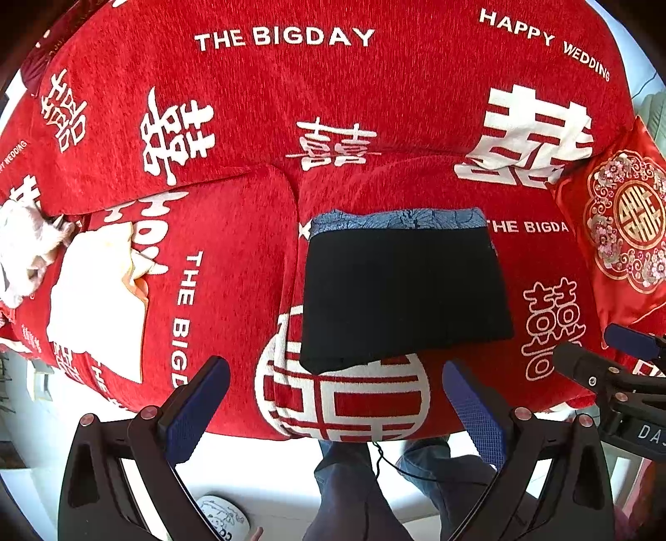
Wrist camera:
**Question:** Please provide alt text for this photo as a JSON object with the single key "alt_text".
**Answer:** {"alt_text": "Folded black and pale fabric items lie on a red sofa cover decorated with white wedding lettering, with dark gripper jaws in the foreground."}

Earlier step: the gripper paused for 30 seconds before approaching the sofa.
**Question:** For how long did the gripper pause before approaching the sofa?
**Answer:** The gripper paused for 30 seconds.

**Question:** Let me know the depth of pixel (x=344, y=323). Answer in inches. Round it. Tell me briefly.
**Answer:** 12 inches from the camera.

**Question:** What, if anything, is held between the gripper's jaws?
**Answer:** Nothing

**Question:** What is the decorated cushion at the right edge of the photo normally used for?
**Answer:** It is normally used to provide comfort or support when sitting, and as decoration.

